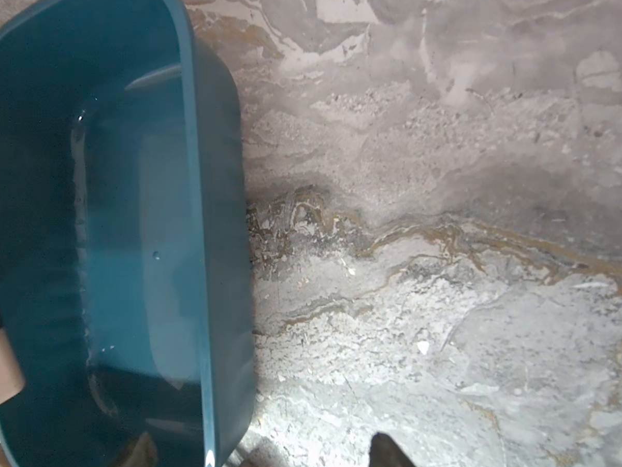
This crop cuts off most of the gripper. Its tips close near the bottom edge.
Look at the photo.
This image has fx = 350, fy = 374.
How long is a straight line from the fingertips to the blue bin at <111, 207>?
Looks like 20.5 centimeters.
